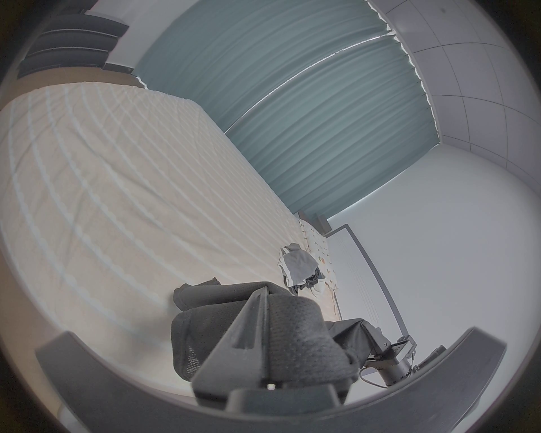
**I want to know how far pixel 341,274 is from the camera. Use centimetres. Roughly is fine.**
Approximately 125 centimetres

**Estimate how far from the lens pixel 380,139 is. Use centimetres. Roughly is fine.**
Approximately 139 centimetres

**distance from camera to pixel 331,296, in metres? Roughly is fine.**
Approximately 1.13 metres

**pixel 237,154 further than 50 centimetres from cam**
Yes

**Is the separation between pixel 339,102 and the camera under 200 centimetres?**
Yes

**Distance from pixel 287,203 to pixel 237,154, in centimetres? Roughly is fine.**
Approximately 99 centimetres

